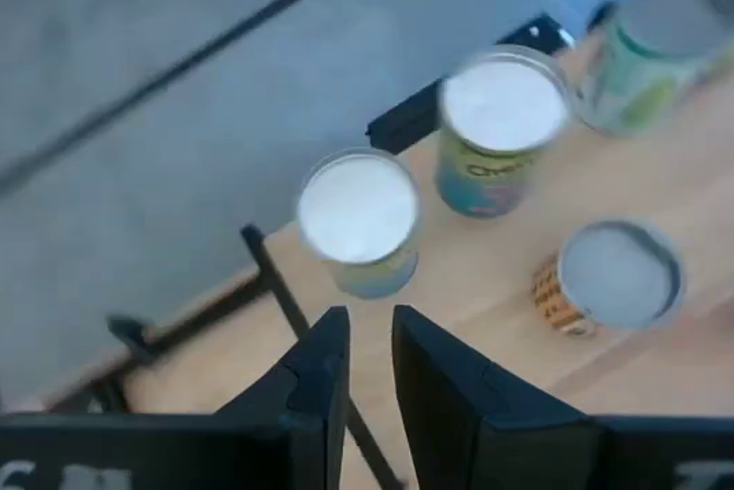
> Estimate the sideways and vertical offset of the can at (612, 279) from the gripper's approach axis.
0.152 meters to the right and 0.046 meters down
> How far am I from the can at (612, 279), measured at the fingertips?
0.206 meters
